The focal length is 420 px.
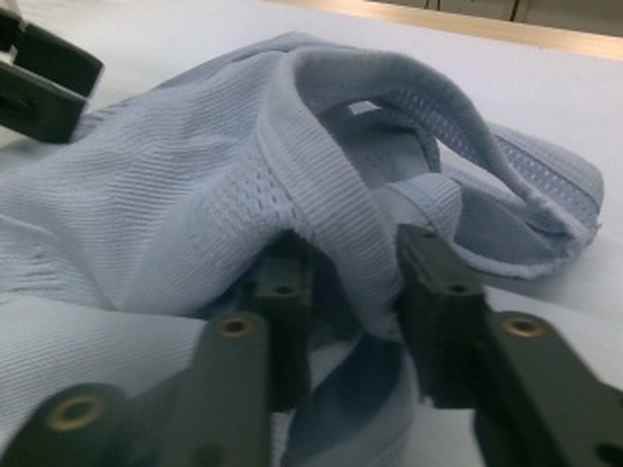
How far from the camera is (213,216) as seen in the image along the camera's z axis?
4.02 inches

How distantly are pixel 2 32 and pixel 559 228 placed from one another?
0.279 meters

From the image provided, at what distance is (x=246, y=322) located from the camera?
70 millimetres

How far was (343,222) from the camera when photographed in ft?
0.299

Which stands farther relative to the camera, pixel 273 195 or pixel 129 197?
pixel 129 197

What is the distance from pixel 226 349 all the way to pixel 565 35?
1.377 ft

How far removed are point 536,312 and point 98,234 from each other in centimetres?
16.2

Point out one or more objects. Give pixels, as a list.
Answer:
- garment (197,195)

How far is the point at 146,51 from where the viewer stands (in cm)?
33.1

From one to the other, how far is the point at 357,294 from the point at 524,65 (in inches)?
10.68

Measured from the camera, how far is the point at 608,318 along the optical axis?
0.156 meters

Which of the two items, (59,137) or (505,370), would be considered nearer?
(505,370)

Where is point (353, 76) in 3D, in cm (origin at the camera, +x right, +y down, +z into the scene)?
(1.4, -5.1, 13.7)

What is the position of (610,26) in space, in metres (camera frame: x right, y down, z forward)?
(0.805, -0.559, 1.124)

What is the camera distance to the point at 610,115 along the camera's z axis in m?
0.243

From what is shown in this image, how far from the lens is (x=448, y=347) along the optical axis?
0.240 ft

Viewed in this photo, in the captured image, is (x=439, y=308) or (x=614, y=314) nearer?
(x=439, y=308)

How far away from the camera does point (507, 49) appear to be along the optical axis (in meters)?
0.304
